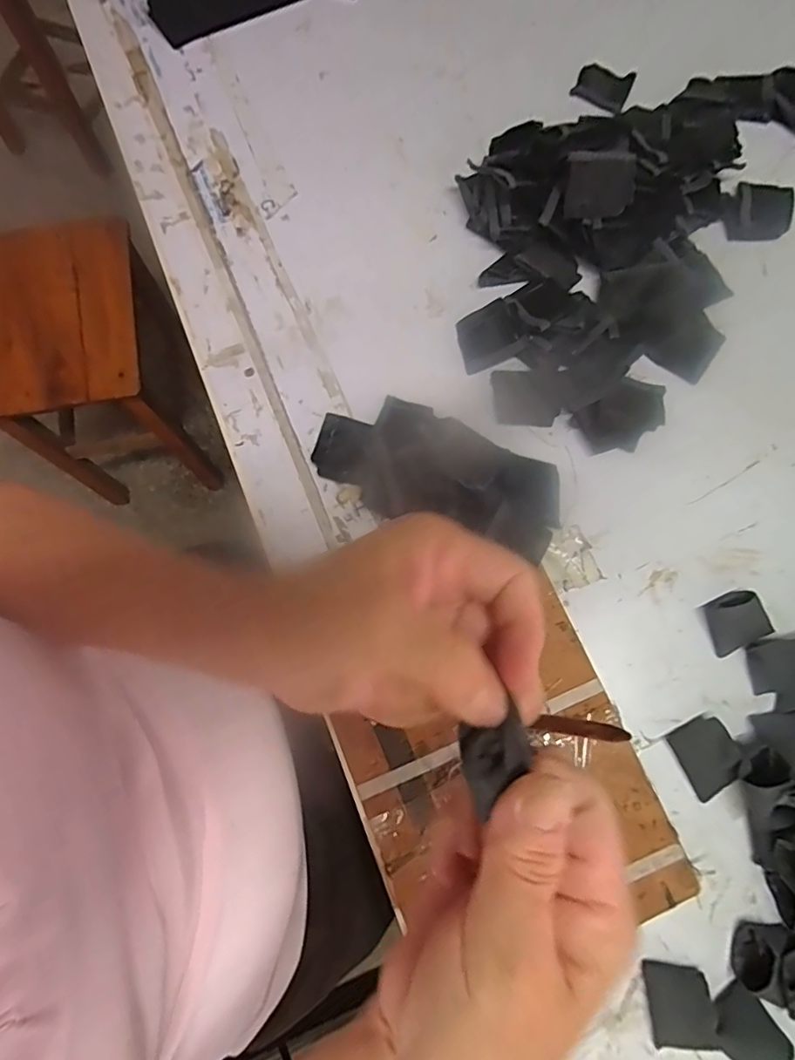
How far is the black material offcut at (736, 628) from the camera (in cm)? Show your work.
Edges: (708, 634), (764, 608)
Physical size ≈ 4.3 cm
Size in the image = sqrt((764 - 708)^2 + (634 - 608)^2) = 62 px
Focal length ≈ 540 px
Distance from the camera = focal length * physical size / size in the image = 540 * 4.3 / 62 = 37.5 cm
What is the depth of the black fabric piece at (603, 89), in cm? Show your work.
Edges: (579, 73), (628, 96)
Physical size ≈ 5.3 cm
Size in the image = sqrt((628 - 579)^2 + (96 - 73)^2) = 54 px
Distance from the camera = focal length * physical size / size in the image = 540 * 5.3 / 54 = 53.0 cm
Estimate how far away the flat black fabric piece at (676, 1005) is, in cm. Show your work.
Edges: (680, 965), (680, 1049)
Physical size ≈ 5.0 cm
Size in the image = 1049 - 965 = 84 px
Distance from the camera = focal length * physical size / size in the image = 540 * 5.0 / 84 = 32.1 cm
